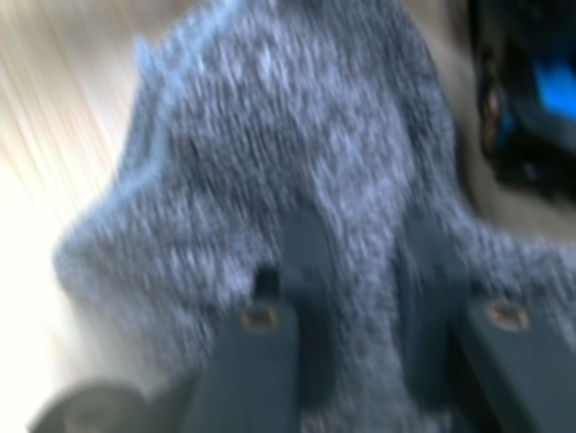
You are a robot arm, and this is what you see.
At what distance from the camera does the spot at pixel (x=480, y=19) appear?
Roughly 5.7 inches

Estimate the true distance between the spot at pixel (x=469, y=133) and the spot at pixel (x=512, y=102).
Roughly 1.3 inches

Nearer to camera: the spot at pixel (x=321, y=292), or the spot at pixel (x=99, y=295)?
The spot at pixel (x=321, y=292)

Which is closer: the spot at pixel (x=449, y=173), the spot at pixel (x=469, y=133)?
The spot at pixel (x=449, y=173)

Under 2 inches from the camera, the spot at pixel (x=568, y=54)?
No

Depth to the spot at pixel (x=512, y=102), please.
Roughly 4.2 inches

